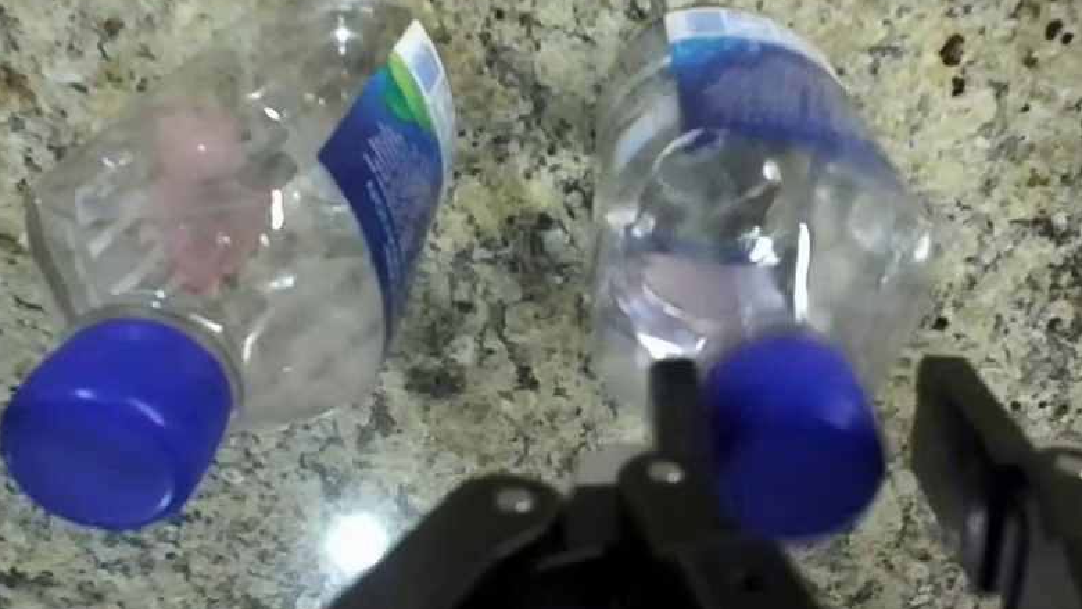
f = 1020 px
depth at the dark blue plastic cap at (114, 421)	15.3 cm.
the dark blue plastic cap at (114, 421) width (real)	2.9 cm.
